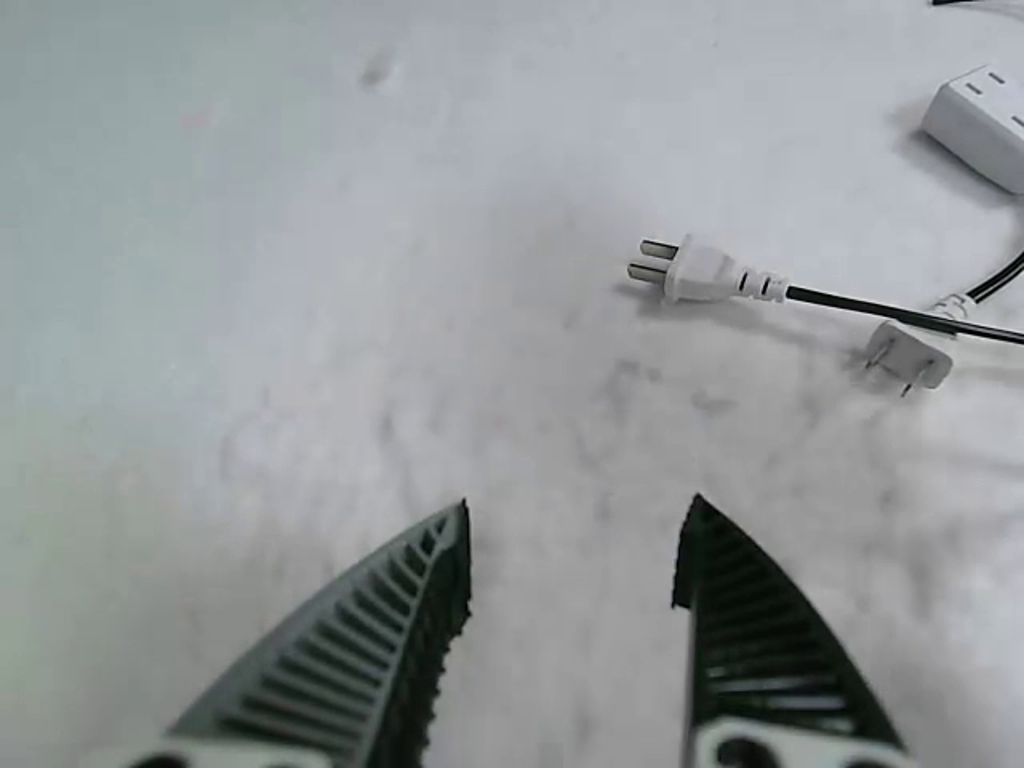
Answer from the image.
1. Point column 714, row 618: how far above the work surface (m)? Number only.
0.097
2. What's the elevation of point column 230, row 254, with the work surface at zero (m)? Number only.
0.000
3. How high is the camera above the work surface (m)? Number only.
0.196
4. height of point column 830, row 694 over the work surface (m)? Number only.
0.105
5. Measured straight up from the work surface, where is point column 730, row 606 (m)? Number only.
0.096
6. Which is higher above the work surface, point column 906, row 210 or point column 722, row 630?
point column 722, row 630
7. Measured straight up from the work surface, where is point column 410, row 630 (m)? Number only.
0.099
